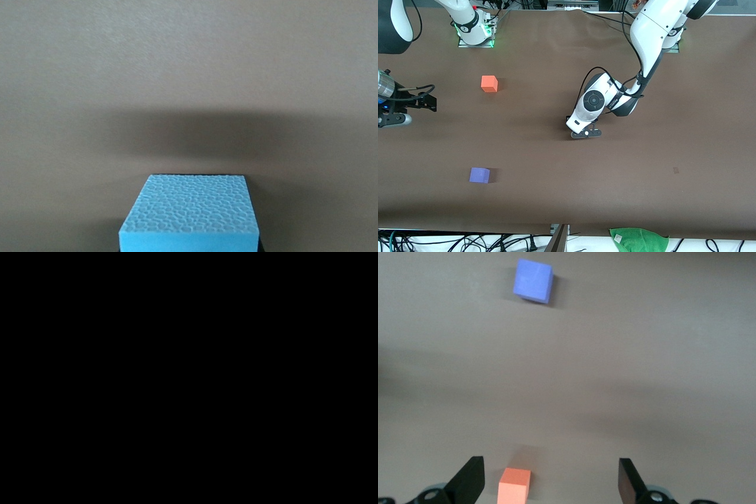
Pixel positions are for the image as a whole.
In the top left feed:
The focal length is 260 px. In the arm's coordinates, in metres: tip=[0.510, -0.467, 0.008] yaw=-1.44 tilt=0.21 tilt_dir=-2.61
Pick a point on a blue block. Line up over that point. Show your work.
Blue block: pixel (188, 235)
Going straight down, the gripper lands at: (195, 232)
Error right in the image ≈ -0.003 m
Error up in the image ≈ 0.038 m
Image right, in the arm's axes = (cos(yaw), sin(yaw)) = (cos(-1.44), sin(-1.44)) = (0.130, -0.991)
Image up, in the arm's axes = (-sin(yaw), cos(yaw)) = (0.991, 0.130)
Move = error right × image right + error up × image up = -0.003 × (0.130, -0.991) + 0.038 × (0.991, 0.130) = (0.037, 0.008) m
New position = tip + move = (0.510, -0.467) + (0.037, 0.008) = (0.547, -0.459) m
Distance to move = √(0.037² + 0.008²) = 0.038 m
Lined up before moving (within 0.02 m)? 0.038 ≥ 0.02, so no
